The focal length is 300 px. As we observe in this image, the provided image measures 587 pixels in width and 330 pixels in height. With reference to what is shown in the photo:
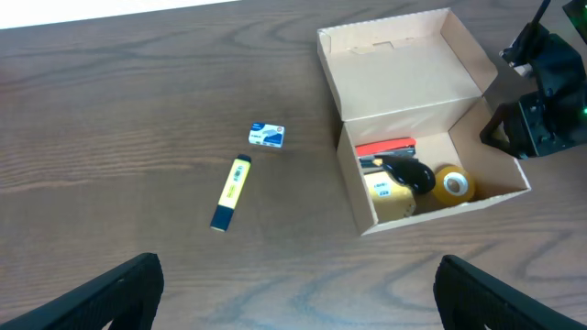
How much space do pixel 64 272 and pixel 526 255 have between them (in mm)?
649

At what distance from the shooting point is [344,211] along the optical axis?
0.44 meters

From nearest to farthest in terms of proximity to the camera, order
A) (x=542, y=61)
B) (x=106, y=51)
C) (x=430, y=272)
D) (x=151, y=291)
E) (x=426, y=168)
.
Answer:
(x=151, y=291) < (x=542, y=61) < (x=430, y=272) < (x=426, y=168) < (x=106, y=51)

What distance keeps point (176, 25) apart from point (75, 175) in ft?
1.09

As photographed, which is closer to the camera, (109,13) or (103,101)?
(103,101)

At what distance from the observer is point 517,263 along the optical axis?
0.41m

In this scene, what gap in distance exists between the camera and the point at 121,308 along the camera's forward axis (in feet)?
0.26

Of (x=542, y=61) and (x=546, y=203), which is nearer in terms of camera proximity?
(x=542, y=61)

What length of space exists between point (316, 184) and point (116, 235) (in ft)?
1.00

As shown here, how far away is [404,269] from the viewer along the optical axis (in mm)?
409

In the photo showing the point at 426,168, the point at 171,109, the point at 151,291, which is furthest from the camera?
the point at 171,109

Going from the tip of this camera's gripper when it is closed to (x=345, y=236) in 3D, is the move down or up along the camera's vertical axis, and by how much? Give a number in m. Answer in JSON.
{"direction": "down", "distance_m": 0.069}

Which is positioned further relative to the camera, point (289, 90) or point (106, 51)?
point (106, 51)

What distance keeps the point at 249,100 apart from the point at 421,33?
0.944ft

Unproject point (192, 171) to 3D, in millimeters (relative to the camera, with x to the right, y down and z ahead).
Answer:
(-162, 11, 466)

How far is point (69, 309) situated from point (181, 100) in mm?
498

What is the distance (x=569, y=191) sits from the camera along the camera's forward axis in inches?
17.48

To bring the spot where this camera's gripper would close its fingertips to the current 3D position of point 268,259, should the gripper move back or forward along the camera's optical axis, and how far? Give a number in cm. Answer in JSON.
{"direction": "forward", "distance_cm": 32.2}

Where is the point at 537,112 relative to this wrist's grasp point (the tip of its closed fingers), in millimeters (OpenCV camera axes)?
(249, -88, 207)

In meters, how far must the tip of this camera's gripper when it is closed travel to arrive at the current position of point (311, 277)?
0.34

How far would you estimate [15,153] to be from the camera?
0.48 meters

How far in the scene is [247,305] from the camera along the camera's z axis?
0.40 metres

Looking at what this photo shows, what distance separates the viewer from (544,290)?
0.40 meters

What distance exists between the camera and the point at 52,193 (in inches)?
18.02

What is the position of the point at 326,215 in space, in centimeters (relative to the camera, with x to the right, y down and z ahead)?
(4.5, 7.5, 43.8)

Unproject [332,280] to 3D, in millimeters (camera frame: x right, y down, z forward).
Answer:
(50, 158, 405)

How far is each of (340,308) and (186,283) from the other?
0.21m
